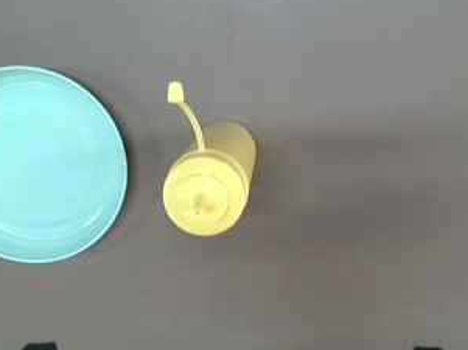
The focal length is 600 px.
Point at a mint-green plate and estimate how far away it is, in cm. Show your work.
Location: (25, 151)
Opposite edges: (27, 67), (27, 262)
Span in pixels = 262 − 67 = 195 px
Real span ≈ 19.7 cm
Distance from the camera = focal length × real span / span in pixels = 600 × 19.7 / 195 = 60.6 cm
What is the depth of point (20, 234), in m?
0.615
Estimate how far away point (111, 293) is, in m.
0.639
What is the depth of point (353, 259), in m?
0.627
